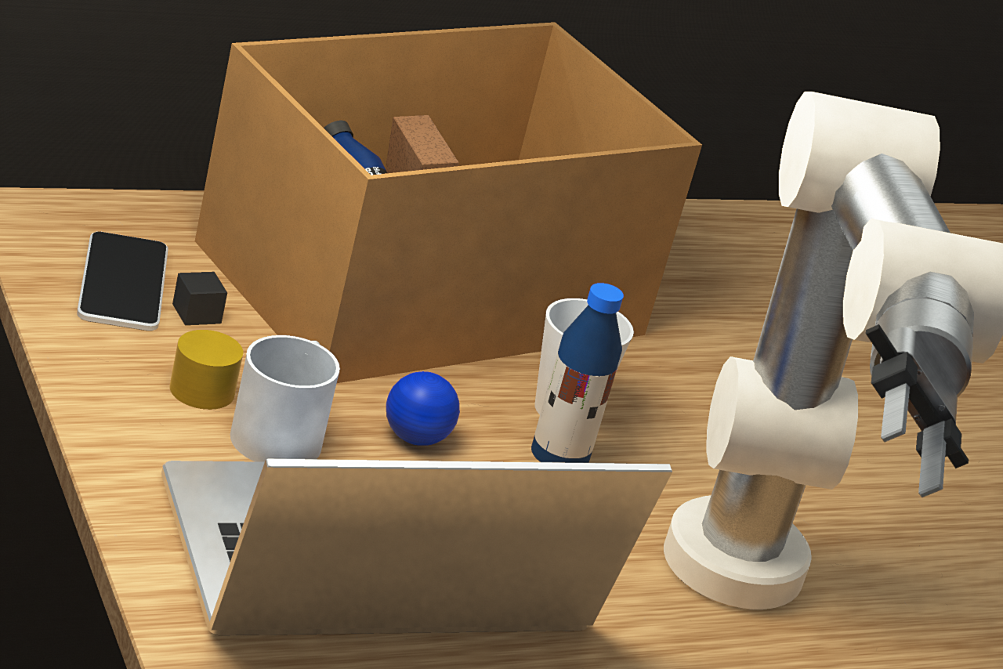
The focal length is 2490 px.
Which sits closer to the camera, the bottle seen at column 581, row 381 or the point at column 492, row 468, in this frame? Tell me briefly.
It looks like the point at column 492, row 468 is nearer.

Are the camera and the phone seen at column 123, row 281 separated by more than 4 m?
No

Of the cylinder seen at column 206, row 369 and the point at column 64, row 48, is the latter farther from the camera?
Yes

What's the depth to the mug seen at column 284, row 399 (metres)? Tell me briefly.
Roughly 2.14 m from the viewpoint.

